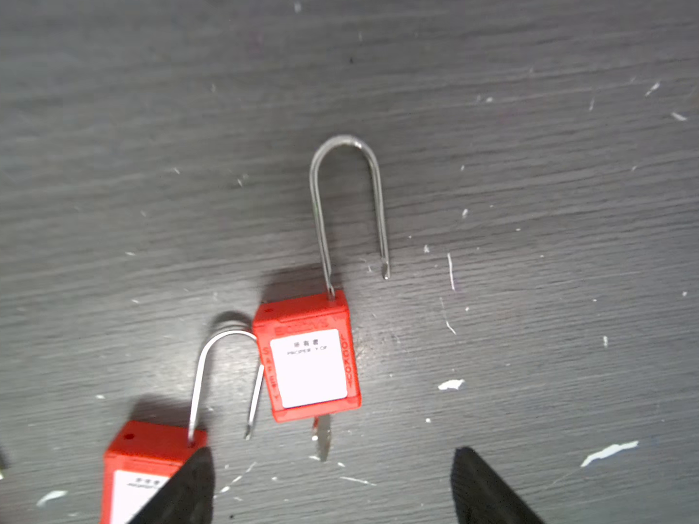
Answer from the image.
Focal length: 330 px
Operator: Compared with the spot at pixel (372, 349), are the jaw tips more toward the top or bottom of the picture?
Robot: bottom
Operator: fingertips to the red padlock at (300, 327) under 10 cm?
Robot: yes
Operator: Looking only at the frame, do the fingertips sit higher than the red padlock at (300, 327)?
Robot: no
